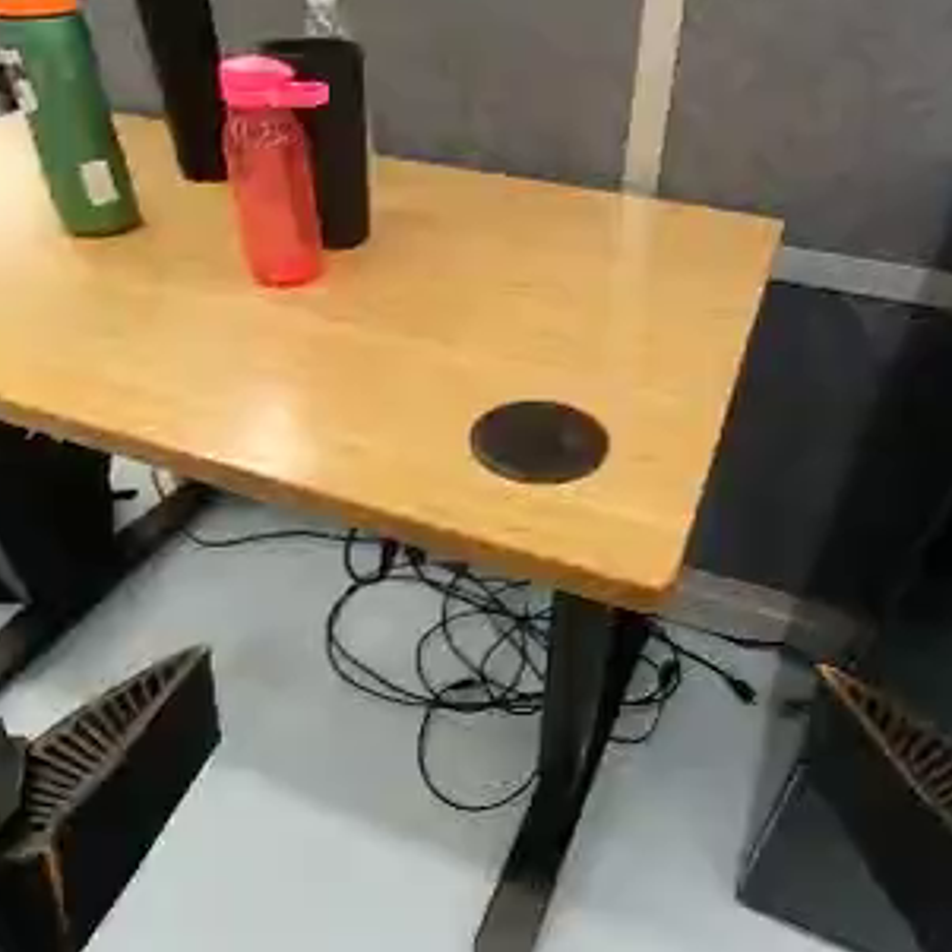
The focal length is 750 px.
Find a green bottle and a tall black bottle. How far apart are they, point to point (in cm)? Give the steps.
Green bottle: at (71, 115), depth ≈ 67.5 cm
Tall black bottle: at (178, 55), depth ≈ 79.1 cm
Offset across the image ≈ 13.2 cm
Depth offset = 79.1 - 67.5 = 11.6 cm
Straight-line distance = sqrt(offset across the image^2 + depth offset^2) = sqrt(13.2^2 + 11.6^2) = 17.6 cm
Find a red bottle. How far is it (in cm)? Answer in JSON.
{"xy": [270, 188], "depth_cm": 62.4}
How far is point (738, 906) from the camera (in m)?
0.915
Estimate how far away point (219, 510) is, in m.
1.462
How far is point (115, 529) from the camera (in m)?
1.402
